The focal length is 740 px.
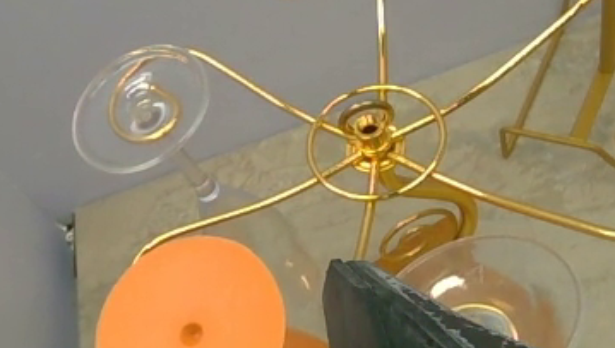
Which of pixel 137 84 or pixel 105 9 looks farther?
pixel 105 9

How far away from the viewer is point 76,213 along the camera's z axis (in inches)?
30.47

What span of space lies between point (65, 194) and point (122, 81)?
1.479 feet

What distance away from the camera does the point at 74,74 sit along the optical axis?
0.64 meters

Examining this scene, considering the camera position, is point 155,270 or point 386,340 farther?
point 155,270

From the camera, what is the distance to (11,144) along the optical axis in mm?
682

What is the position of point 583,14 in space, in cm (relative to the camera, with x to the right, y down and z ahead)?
(24.0, -14.4, 72.1)

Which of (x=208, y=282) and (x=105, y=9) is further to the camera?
(x=105, y=9)

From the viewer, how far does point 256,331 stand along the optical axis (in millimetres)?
266

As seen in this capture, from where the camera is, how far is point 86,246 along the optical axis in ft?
2.44

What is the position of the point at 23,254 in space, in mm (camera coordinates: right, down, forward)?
(-279, 80, 692)

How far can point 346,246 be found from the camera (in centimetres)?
66.7

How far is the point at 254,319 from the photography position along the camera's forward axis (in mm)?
269

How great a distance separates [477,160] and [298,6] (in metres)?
0.20

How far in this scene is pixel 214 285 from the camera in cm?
27.9

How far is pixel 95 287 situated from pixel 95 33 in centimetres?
25.9

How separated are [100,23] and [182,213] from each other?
219 millimetres
